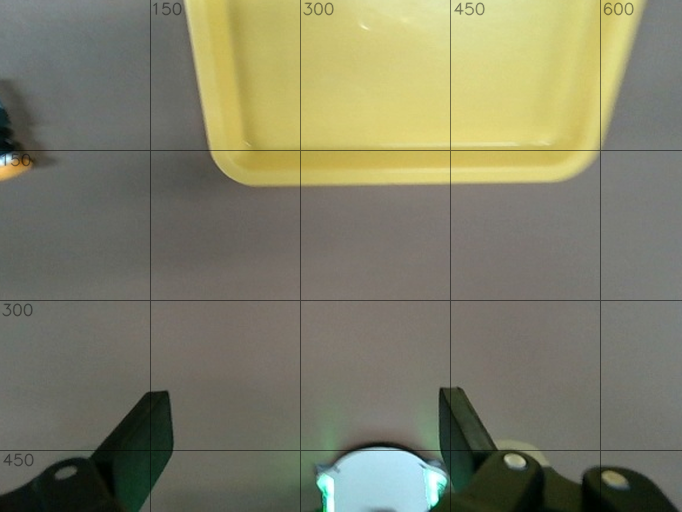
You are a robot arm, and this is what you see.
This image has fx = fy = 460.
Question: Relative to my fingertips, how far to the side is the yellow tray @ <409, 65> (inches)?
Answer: right 2.9

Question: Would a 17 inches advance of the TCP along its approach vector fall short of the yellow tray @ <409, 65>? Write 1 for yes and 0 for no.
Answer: 0

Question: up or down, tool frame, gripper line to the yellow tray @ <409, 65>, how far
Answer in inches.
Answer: up 6.8

